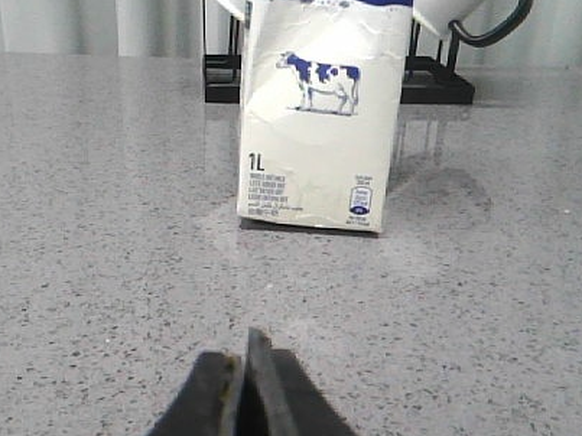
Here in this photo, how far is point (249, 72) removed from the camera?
332 millimetres

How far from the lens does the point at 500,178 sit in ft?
1.469

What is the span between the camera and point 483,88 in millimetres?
676

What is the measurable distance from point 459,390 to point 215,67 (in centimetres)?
49.7

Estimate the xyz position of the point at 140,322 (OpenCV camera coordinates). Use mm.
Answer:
(-60, 42, 277)

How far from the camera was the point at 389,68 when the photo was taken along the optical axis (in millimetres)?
324

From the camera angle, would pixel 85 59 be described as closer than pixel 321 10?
No

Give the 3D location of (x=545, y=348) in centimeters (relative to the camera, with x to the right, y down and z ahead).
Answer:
(9.5, 4.9, 27.5)

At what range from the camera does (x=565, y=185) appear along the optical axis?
44.0 centimetres

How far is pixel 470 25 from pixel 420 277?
51.9 centimetres

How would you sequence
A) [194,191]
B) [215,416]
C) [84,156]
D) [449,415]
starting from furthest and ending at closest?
1. [84,156]
2. [194,191]
3. [449,415]
4. [215,416]

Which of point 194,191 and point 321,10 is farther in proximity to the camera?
point 194,191

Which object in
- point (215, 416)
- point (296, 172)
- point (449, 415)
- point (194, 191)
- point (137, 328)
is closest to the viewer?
point (215, 416)

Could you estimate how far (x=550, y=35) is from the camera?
0.780 m

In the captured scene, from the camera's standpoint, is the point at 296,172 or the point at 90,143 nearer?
the point at 296,172

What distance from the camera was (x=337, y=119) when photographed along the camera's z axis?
33.4 cm

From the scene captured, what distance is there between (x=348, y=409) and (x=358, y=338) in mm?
43

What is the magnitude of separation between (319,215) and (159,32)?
0.470 metres

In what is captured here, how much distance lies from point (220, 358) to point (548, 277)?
0.820 feet

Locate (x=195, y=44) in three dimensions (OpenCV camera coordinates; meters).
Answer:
(-0.103, -0.187, 0.763)

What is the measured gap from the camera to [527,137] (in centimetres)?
53.1

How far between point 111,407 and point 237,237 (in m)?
0.139

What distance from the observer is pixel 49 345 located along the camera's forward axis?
0.259 meters
